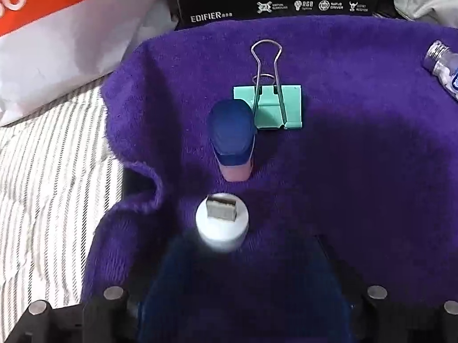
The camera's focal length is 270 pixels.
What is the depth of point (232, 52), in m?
0.185
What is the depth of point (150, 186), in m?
0.117
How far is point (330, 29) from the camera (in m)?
0.187
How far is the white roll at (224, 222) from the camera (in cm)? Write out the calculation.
Actual size ≈ 2.2 cm
Edge pixels: (196, 222), (248, 222)
Apparent size = 248 - 196 = 52 px
Distance from the camera = focal length * actual size / apparent size = 270 * 2.2 / 52 = 11.4 cm
